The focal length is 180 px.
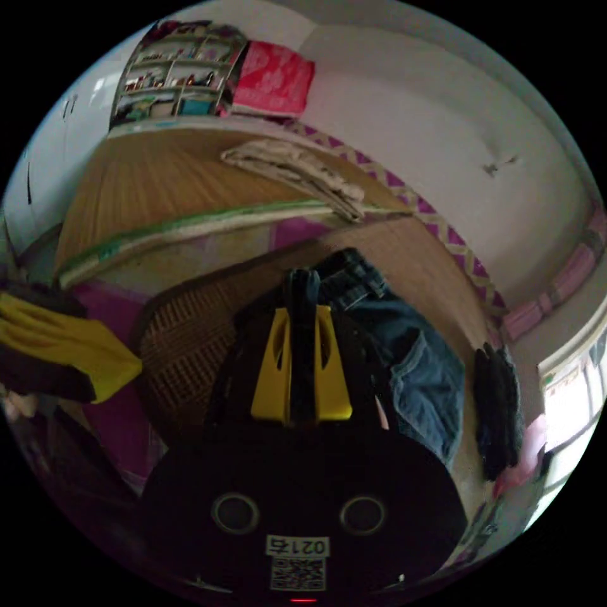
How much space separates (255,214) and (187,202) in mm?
131

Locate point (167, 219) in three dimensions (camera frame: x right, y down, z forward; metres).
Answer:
(-0.214, -0.137, 0.208)

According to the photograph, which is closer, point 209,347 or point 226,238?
point 209,347

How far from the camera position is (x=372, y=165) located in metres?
1.413

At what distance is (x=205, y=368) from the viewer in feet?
0.485

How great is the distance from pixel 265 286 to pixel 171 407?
0.173 m

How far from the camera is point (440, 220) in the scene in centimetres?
129.0

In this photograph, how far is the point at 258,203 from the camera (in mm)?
317

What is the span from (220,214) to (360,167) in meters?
1.939

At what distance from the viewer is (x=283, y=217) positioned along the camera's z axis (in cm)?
34.4

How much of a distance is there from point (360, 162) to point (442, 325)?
1.902m

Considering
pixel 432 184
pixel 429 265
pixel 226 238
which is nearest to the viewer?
pixel 226 238

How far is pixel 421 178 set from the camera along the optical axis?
1.214 meters

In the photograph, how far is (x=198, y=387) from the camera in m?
0.136

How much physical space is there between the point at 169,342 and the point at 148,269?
104mm

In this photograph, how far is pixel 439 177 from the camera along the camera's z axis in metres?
1.106

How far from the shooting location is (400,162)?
1249 mm

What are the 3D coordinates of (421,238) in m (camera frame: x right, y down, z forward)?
(0.682, -0.406, 0.881)

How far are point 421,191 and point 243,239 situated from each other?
1.857 m

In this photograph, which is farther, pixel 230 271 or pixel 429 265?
pixel 429 265

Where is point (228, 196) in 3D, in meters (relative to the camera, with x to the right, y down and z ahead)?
(-0.153, -0.220, 0.296)

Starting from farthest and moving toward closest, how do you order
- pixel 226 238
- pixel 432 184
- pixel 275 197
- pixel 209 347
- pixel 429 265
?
1. pixel 432 184
2. pixel 429 265
3. pixel 275 197
4. pixel 226 238
5. pixel 209 347

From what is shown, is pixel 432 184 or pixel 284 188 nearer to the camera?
pixel 284 188
